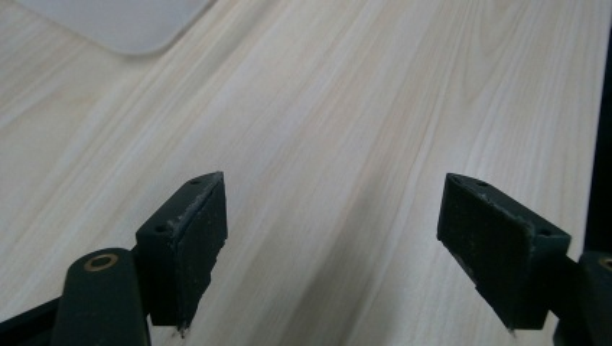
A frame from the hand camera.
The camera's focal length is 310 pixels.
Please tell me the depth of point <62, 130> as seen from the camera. 14.7 centimetres
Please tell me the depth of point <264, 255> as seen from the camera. 13.3 centimetres
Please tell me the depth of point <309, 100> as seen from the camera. 16.4 centimetres
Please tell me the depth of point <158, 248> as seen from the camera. 6.6 centimetres
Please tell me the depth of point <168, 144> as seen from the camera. 14.8 centimetres
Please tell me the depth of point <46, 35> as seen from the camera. 16.6 centimetres
